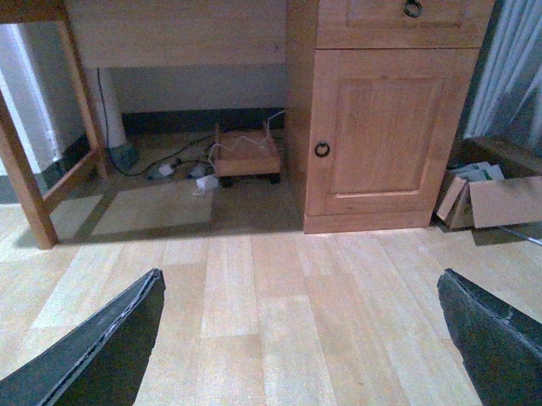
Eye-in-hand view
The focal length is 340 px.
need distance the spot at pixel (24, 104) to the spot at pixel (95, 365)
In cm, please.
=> Roughly 131.4cm in a straight line.
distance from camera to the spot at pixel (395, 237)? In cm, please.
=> 103.1cm or so.
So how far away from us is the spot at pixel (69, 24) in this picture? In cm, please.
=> Its depth is about 109.8cm.
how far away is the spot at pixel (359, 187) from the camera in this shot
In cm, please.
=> 98.4cm from the camera.
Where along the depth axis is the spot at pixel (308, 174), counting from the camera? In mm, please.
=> 949mm or so.
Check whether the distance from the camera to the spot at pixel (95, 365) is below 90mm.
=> Yes
